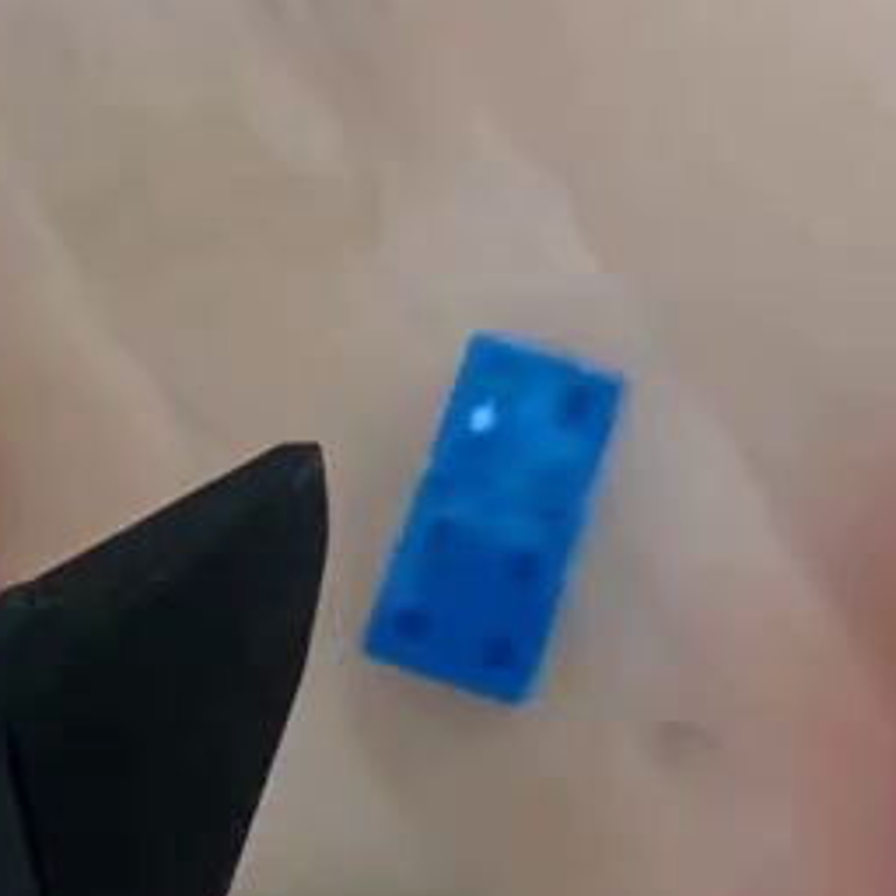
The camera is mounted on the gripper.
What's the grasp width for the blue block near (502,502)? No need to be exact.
3 cm
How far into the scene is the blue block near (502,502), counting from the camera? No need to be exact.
21 cm
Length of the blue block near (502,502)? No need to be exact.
6 cm
